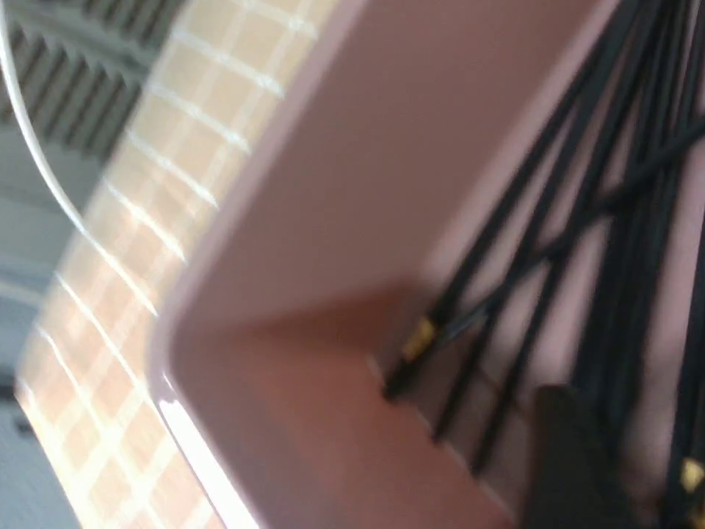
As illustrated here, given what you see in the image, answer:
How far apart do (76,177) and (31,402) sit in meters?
0.255

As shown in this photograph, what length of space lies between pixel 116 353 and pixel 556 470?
1.278 ft

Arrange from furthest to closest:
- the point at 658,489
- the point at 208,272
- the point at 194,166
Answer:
the point at 194,166 > the point at 208,272 > the point at 658,489

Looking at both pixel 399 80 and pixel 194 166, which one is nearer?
pixel 399 80

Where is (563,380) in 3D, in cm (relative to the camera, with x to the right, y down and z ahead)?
(7.9, 4.3, 24.3)

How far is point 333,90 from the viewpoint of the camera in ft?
0.763

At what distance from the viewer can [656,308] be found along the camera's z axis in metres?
0.228

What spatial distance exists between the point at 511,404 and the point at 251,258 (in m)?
0.115

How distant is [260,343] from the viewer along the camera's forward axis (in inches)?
10.90

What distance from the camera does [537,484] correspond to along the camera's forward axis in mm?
86

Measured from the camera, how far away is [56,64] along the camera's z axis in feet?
2.030

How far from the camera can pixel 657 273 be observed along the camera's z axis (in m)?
0.230

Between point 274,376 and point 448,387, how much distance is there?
72 mm

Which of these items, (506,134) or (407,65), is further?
(506,134)

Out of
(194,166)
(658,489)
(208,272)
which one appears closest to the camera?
(658,489)

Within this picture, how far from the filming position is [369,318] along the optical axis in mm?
297

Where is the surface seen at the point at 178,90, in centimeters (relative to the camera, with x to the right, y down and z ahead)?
(-11.3, -11.3, 45.1)

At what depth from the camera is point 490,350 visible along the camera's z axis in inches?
10.40

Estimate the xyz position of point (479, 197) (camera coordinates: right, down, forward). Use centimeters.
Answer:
(5.6, -3.0, 29.3)

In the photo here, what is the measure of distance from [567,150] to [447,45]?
0.064 m

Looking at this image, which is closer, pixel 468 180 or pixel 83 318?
pixel 468 180

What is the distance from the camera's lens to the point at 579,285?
0.822ft

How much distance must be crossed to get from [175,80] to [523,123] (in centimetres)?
26.3
